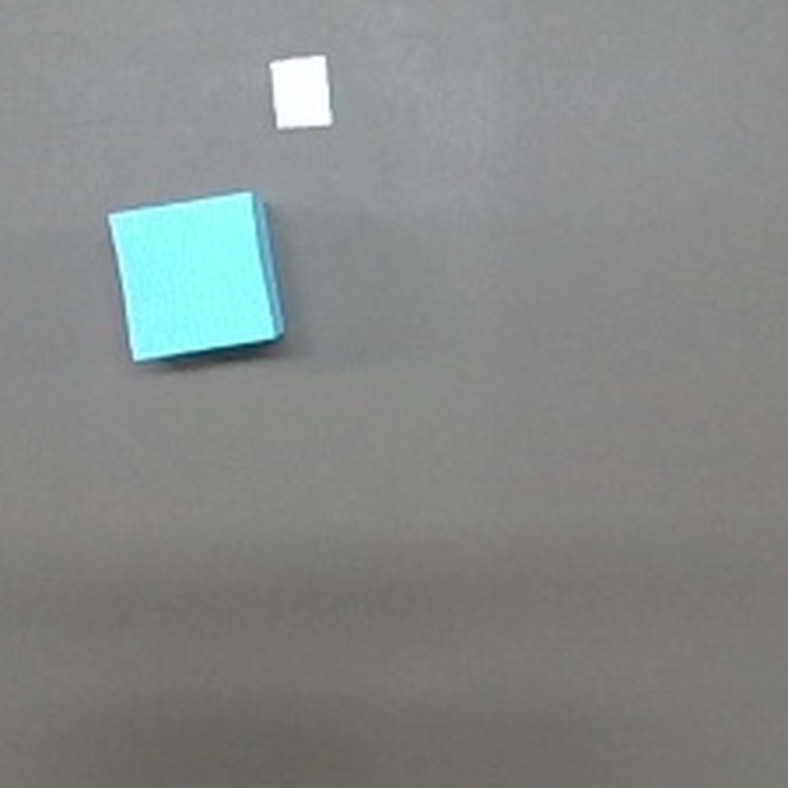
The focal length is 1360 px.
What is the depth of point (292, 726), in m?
0.627
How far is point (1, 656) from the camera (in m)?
0.627
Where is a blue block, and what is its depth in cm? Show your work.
Location: (190, 257)
Opposite edges: (124, 288), (272, 263)
Size in the image = √((272 - 124)² + (288 - 263)²) = 150 px
Actual size ≈ 6.1 cm
Depth = focal length · actual size / size in the image = 1360 · 6.1 / 150 = 55.3 cm
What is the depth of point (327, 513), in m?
0.619
